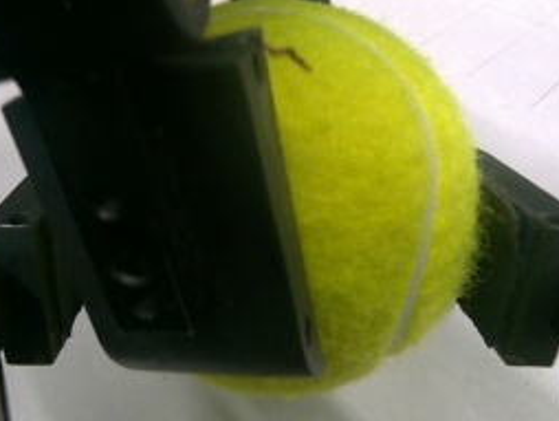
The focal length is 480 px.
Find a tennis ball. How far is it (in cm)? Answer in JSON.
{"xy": [375, 139], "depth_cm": 5.0}
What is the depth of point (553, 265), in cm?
6.5
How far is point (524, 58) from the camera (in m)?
0.228
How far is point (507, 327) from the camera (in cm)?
7.0
